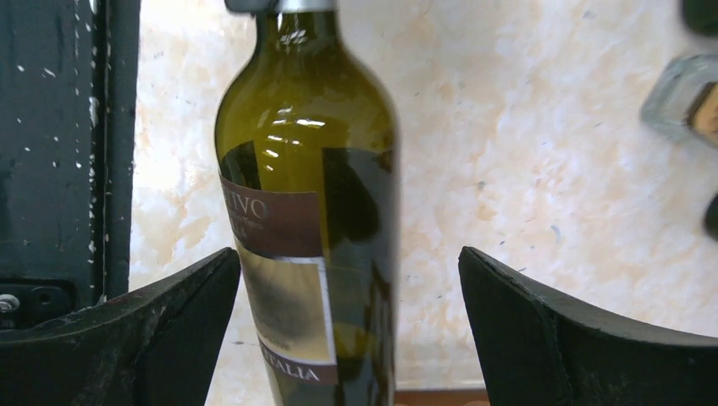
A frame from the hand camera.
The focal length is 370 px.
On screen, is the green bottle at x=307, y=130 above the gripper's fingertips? yes
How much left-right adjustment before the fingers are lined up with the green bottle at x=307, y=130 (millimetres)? left: 12mm
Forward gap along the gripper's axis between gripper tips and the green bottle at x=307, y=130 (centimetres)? ~0.9cm
